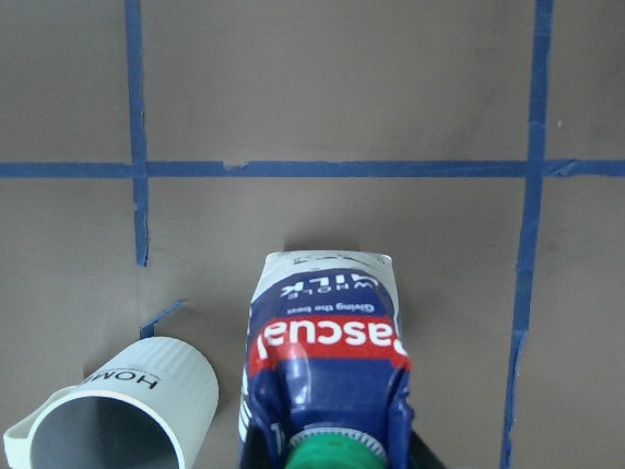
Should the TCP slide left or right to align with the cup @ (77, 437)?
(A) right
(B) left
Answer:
B
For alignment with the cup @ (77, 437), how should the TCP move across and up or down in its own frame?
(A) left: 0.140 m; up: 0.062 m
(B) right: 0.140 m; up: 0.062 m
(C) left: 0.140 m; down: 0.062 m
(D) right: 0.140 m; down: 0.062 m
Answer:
C
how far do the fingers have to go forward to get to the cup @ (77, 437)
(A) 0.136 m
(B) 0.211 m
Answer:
A
